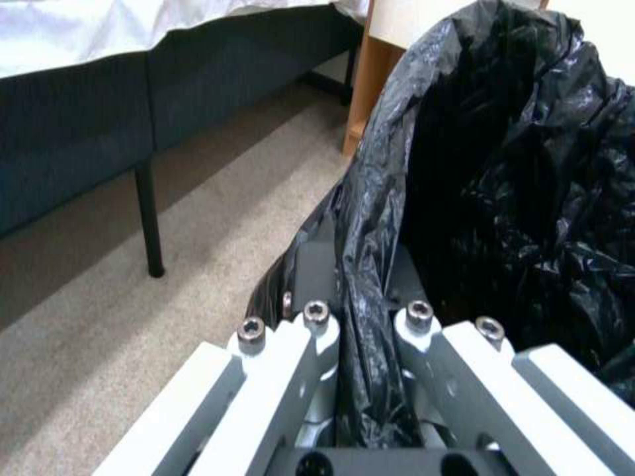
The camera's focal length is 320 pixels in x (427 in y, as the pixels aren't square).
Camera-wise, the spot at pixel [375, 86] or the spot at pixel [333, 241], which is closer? The spot at pixel [333, 241].
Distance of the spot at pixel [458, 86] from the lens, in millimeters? 155 mm.
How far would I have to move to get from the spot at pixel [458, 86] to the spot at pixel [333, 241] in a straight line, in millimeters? 92 mm.
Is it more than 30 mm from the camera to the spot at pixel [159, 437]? Yep.
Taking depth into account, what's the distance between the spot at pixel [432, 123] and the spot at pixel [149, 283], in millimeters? 546 mm.
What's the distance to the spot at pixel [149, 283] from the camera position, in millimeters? 566 mm.
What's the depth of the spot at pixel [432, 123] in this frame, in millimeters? 157 mm.
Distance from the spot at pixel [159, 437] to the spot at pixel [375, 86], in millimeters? 1100 mm.
